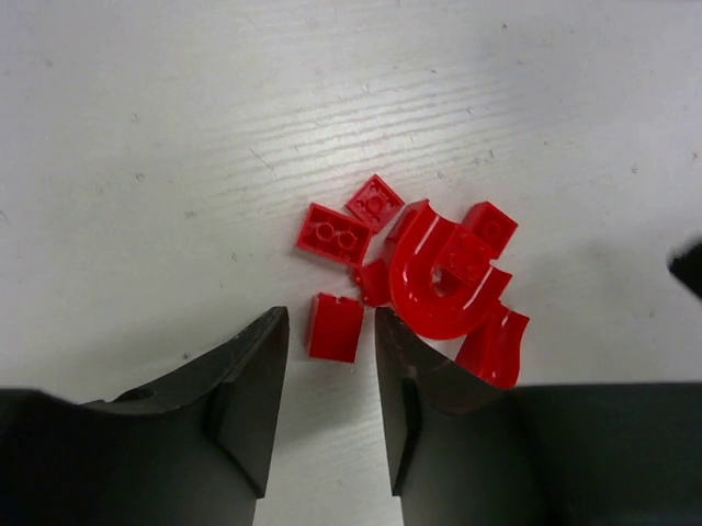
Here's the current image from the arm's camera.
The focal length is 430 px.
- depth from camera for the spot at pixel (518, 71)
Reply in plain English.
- From where the picture was taken, the spot at pixel (518, 71) is about 0.171 metres away.
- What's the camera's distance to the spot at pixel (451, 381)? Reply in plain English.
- Seen from the camera, the spot at pixel (451, 381) lies at a depth of 0.083 metres.
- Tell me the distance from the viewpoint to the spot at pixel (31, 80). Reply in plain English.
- The spot at pixel (31, 80) appears at a camera distance of 0.134 metres.
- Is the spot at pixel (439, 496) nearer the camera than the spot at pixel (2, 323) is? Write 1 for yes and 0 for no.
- 1
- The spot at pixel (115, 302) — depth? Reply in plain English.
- The distance between the camera and the spot at pixel (115, 302) comes out to 0.142 metres.
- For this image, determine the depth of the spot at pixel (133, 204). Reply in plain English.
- The spot at pixel (133, 204) appears at a camera distance of 0.142 metres.
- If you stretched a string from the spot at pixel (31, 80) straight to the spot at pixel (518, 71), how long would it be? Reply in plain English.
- The actual distance between the spot at pixel (31, 80) and the spot at pixel (518, 71) is close to 0.173 metres.
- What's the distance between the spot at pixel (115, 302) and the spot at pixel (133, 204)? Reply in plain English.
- Straight-line distance, the spot at pixel (115, 302) to the spot at pixel (133, 204): 0.033 metres.
